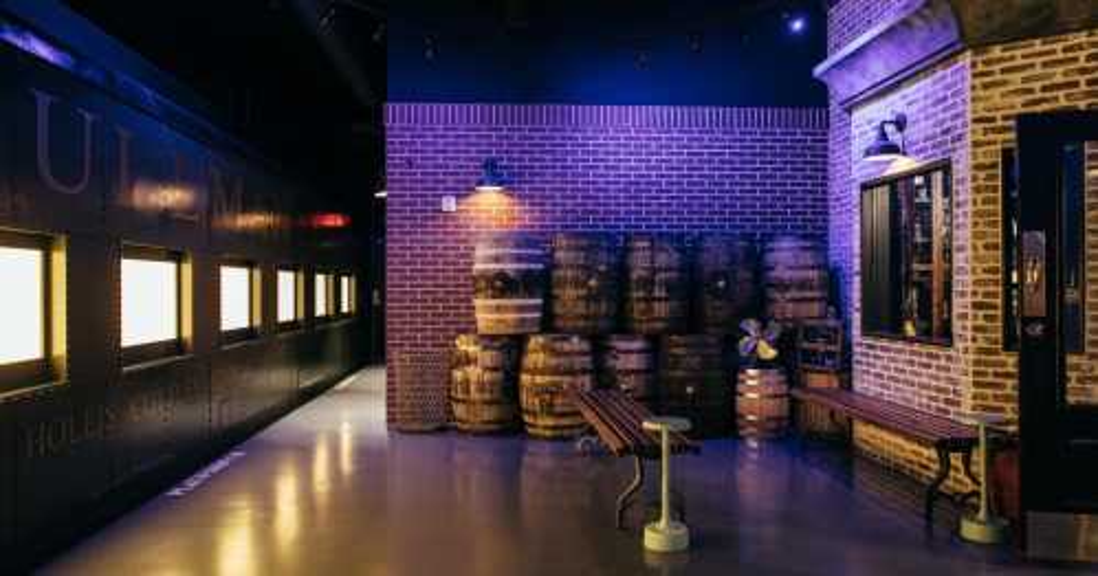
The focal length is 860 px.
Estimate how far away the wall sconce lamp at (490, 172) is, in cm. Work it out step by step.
Edges: (490, 157), (490, 191)
Real span ≈ 30.1 cm
Span in the image = 191 − 157 = 34 px
Distance from the camera = focal length × real span / span in the image = 860 × 30.1 / 34 = 761.4 cm
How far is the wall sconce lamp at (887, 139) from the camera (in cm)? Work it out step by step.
Edges: (894, 114), (894, 158)
Real span ≈ 29.6 cm
Span in the image = 158 − 114 = 44 px
Distance from the camera = focal length × real span / span in the image = 860 × 29.6 / 44 = 578.5 cm
